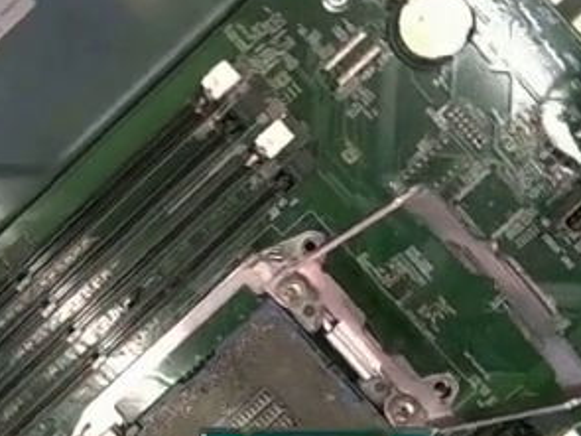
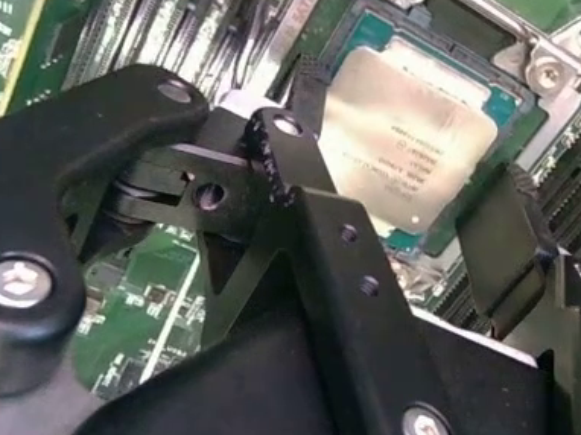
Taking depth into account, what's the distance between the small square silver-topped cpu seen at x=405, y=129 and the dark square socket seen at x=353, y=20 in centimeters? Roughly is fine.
3cm.
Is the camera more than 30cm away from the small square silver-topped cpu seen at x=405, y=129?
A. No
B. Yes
A
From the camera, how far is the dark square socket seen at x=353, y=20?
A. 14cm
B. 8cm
A
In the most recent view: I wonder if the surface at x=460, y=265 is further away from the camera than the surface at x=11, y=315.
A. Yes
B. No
A
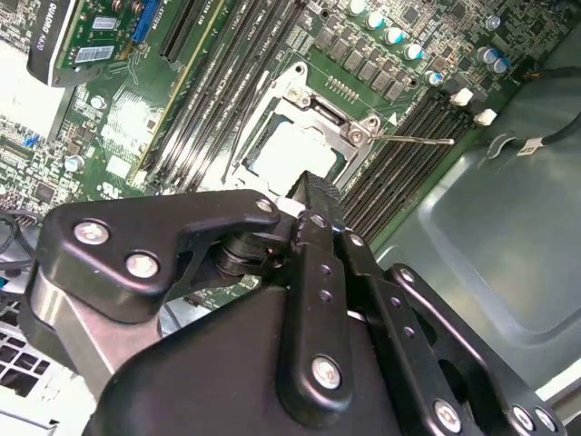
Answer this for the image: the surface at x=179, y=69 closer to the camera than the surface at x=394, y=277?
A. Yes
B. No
B
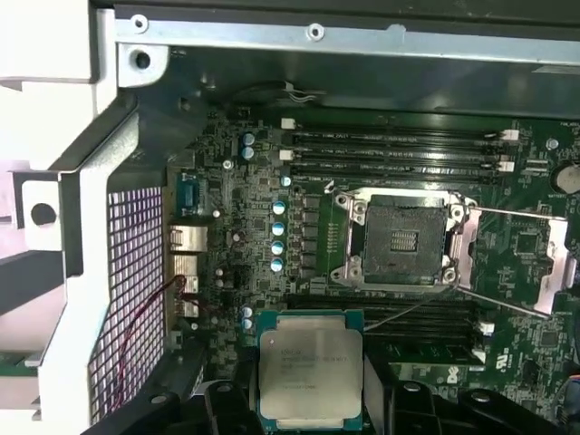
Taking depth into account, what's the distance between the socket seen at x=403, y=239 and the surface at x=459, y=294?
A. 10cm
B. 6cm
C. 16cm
B
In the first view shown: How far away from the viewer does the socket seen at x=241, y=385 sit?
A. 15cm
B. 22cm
B
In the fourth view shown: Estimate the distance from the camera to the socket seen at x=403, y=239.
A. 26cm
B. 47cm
A
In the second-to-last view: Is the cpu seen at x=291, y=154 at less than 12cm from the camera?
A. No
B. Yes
A
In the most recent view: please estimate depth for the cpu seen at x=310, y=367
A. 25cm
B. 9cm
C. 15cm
C
